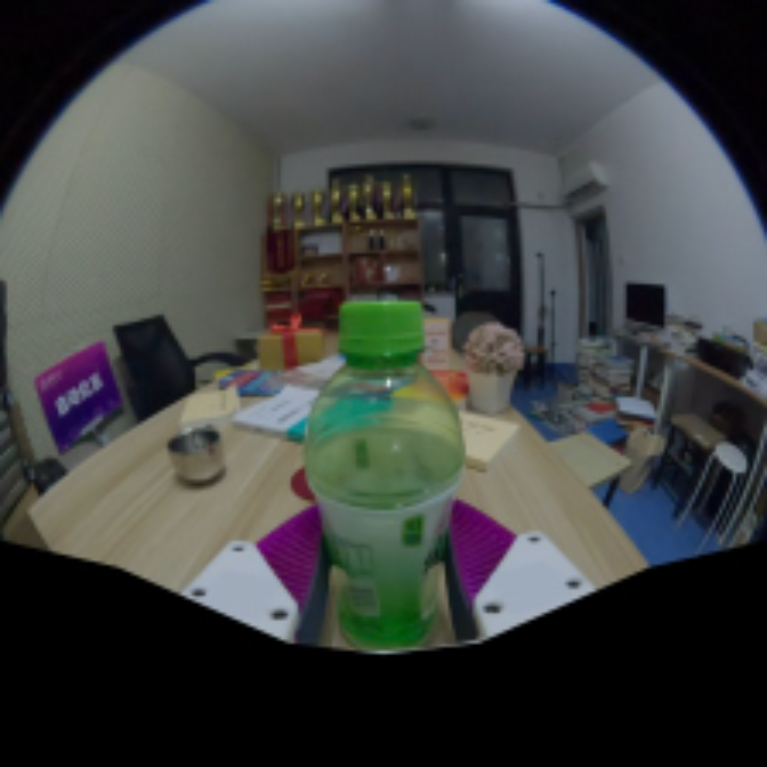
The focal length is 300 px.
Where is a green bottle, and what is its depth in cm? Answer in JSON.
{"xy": [385, 439], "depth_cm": 8.9}
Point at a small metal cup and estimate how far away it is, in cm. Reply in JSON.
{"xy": [196, 453], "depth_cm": 30.8}
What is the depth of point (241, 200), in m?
2.369
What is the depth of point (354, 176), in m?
2.994
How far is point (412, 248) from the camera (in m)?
2.974
